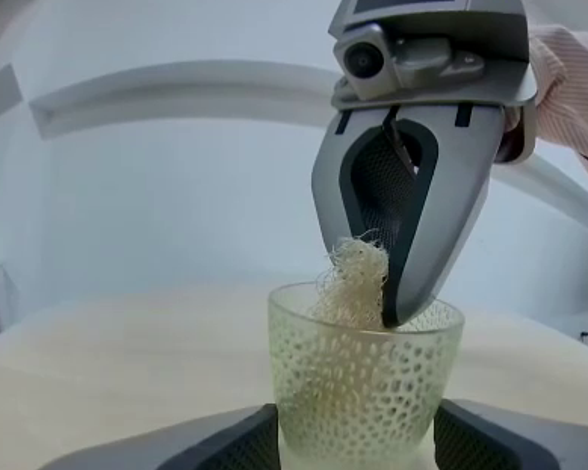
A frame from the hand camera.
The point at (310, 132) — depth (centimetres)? 91.1 centimetres from the camera.
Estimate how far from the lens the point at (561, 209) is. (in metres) Roughly 0.856 metres.
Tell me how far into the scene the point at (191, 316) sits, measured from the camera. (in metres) Somewhere near 0.352 metres.
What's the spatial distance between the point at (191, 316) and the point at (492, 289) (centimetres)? It's about 126.6 centimetres.
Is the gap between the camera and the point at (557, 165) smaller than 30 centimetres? No
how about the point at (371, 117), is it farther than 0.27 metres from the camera No
